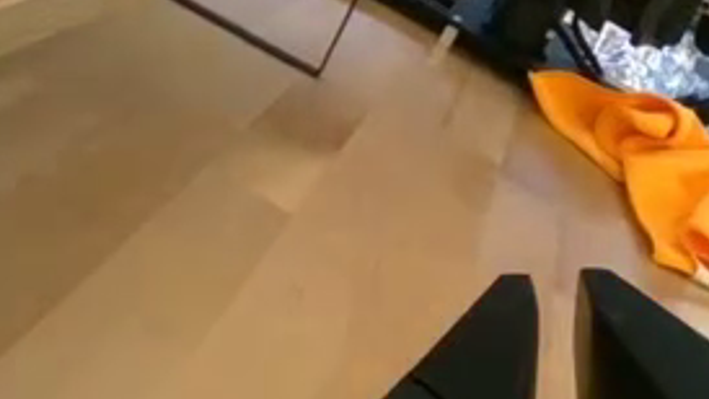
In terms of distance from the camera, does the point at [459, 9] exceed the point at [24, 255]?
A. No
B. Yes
B.
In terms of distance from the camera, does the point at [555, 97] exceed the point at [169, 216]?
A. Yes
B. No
A.
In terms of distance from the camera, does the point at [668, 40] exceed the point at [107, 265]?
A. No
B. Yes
B.
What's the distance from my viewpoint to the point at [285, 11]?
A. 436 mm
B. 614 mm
B.
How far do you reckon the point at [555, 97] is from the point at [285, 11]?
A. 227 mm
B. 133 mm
A.
